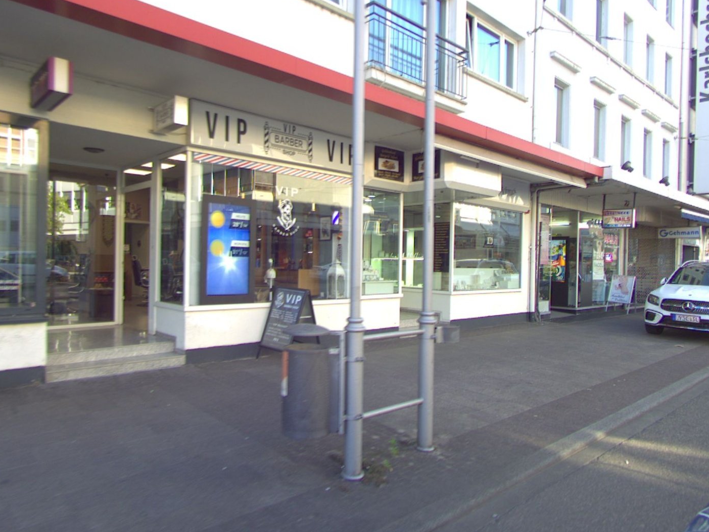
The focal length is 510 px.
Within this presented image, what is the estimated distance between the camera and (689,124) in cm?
2320

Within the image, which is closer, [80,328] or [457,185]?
[80,328]

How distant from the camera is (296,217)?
9596 mm

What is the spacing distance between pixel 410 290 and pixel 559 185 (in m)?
4.65

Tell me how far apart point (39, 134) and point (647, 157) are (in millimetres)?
19831

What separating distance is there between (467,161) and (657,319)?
235 inches

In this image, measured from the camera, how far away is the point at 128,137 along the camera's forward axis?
6.07 meters

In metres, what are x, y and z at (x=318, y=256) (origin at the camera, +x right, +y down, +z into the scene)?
(-0.66, -0.16, 9.16)

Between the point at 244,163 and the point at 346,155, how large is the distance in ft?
6.23

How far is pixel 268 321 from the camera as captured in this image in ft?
23.9

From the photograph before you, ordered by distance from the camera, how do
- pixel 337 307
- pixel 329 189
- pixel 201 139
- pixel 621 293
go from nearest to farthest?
pixel 201 139
pixel 337 307
pixel 329 189
pixel 621 293

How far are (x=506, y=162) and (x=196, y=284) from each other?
5923 mm

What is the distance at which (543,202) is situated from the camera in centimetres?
1358

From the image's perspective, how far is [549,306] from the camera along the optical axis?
1392 cm

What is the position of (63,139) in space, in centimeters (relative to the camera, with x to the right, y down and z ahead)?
(-375, -157, 621)

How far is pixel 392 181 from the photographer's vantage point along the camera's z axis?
897cm

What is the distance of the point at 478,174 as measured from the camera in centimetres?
931

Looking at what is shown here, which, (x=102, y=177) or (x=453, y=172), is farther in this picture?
(x=102, y=177)

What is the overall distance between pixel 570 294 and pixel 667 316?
4824mm

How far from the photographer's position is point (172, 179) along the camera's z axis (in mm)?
13411

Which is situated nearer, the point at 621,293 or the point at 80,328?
the point at 80,328

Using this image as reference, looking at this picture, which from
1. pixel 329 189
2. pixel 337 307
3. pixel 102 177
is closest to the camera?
pixel 337 307

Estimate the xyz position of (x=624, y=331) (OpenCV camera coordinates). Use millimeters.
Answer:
(5862, 1385, 11711)
